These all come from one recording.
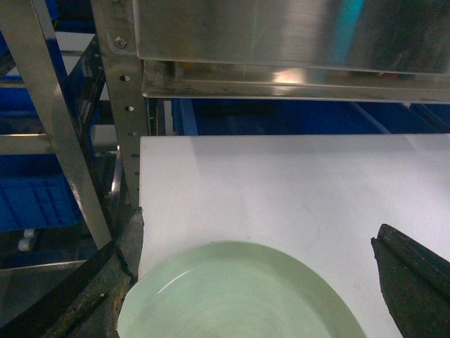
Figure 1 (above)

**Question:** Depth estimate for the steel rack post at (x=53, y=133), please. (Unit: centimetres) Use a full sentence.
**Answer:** The camera's distance to the steel rack post at (x=53, y=133) comes out to 37.9 cm.

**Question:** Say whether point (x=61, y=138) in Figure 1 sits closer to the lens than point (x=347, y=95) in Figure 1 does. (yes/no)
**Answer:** no

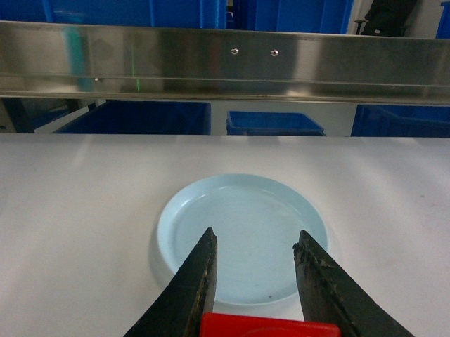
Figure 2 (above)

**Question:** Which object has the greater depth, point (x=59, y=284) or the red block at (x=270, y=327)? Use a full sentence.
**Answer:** For point (x=59, y=284) versus the red block at (x=270, y=327), the deeper object is point (x=59, y=284).

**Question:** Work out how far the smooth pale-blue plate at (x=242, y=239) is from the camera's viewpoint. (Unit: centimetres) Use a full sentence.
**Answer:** The distance between the lens and the smooth pale-blue plate at (x=242, y=239) is 31.2 cm.

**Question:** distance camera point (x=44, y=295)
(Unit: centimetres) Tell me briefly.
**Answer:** The z-distance from the camera to point (x=44, y=295) is 25.7 cm.

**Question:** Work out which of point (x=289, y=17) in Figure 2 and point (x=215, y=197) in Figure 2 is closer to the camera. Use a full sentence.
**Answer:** Of point (x=215, y=197) in Figure 2 and point (x=289, y=17) in Figure 2, the one nearer the lens is point (x=215, y=197) in Figure 2.

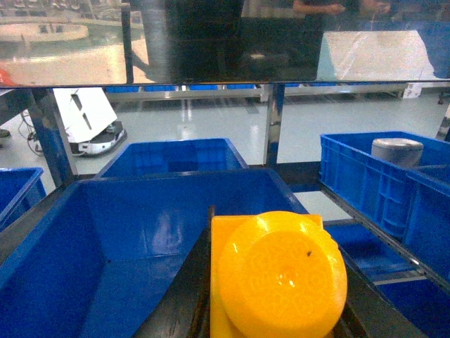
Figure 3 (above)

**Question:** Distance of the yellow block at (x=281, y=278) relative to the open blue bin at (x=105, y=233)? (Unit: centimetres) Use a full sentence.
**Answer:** The 3D distance between the open blue bin at (x=105, y=233) and the yellow block at (x=281, y=278) comes to 55.3 cm.

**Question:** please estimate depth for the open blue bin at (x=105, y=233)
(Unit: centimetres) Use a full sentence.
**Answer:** In camera coordinates, the open blue bin at (x=105, y=233) has a depth of 54.6 cm.

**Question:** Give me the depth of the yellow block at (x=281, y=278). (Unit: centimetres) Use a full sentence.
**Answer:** Along the camera's viewing axis, the yellow block at (x=281, y=278) is 6.3 cm out.

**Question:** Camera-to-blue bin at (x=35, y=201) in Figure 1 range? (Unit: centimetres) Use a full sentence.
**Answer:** The depth of the blue bin at (x=35, y=201) in Figure 1 is 65.3 cm.

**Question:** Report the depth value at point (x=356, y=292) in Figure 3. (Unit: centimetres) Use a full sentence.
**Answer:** Point (x=356, y=292) in Figure 3 appears at a camera distance of 6.4 cm.

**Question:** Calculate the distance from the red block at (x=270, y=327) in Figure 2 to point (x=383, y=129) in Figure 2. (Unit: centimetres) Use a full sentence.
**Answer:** The segment joining the red block at (x=270, y=327) in Figure 2 and point (x=383, y=129) in Figure 2 has a length of 90.0 cm.

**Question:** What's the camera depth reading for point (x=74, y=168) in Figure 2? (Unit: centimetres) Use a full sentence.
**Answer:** The camera sees point (x=74, y=168) in Figure 2 at a depth of 42.1 cm.

